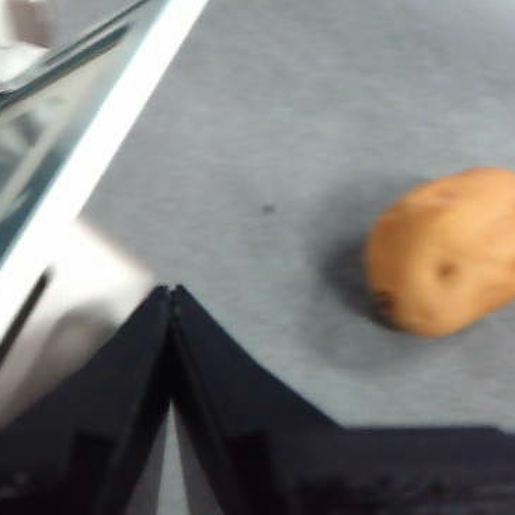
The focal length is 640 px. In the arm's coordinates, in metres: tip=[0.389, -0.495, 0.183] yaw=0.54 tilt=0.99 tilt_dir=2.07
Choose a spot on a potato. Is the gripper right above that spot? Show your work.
Potato: pixel (465, 242)
Spot straight below the gripper: (152, 492)
Offset right in the image ≈ 0.124 m
Offset up in the image ≈ 0.083 m
Image right, in the arm's axes = (cos(yaw), sin(yaw)) = (cos(0.54), sin(0.54)) = (0.858, 0.514)
Image up, in the arm's axes = (-sin(yaw), cos(yaw)) = (-0.514, 0.858)
Move = offset right · image right + offset up · image up = 0.124 · (0.858, 0.514) + 0.083 · (-0.514, 0.858) = (0.064, 0.135) m
Target = tip + move = (0.389, -0.495) + (0.064, 0.135) = (0.453, -0.360) m
Length of the move = √(0.064² + 0.135²) = 0.149 m
Lined up (within 0.02 m)? 0.149 ≥ 0.02, so no
